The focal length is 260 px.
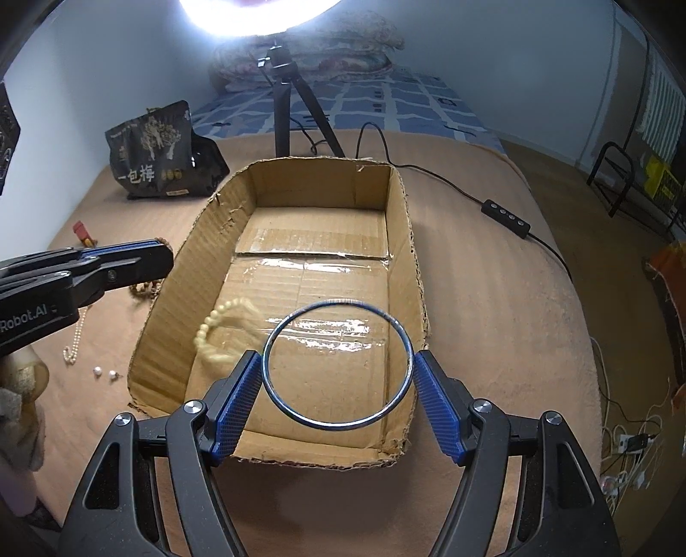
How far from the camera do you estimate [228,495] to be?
132 mm

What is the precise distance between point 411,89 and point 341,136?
0.61 meters

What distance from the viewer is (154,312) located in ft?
0.50

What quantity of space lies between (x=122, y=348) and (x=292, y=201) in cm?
25.2

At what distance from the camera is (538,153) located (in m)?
1.16

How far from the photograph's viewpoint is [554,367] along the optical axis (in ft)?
0.57

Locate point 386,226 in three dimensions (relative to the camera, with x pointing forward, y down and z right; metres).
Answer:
(0.269, -0.061, 0.051)

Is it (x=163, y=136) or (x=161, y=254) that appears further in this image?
(x=163, y=136)

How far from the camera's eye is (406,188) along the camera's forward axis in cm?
32.1

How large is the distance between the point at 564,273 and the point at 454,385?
0.28m

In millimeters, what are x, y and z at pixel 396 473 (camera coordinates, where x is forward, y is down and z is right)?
(143, 128, 40)

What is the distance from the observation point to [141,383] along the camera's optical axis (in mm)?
128

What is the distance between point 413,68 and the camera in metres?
1.01

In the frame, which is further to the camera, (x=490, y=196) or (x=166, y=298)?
(x=490, y=196)

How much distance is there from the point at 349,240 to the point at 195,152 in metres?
0.24

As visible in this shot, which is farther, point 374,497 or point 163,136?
point 163,136

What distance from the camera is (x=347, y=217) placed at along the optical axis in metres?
0.28

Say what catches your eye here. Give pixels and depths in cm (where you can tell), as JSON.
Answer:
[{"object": "open cardboard box", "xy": [403, 240], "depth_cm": 19.7}, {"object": "silver-blue bangle", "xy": [337, 364]}, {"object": "cream bead bracelet", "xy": [223, 330]}]
